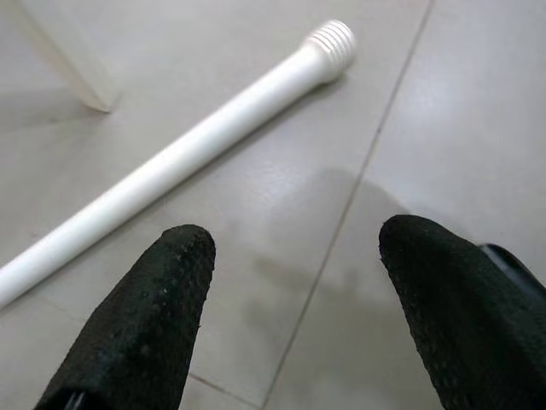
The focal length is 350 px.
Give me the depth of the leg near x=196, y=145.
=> Approx. 13.2in
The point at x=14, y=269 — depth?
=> Approx. 12.1in
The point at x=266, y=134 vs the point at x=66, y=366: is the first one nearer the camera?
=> No
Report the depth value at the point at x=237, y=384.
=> Approx. 12.1in
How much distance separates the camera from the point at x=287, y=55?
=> Approx. 14.7in
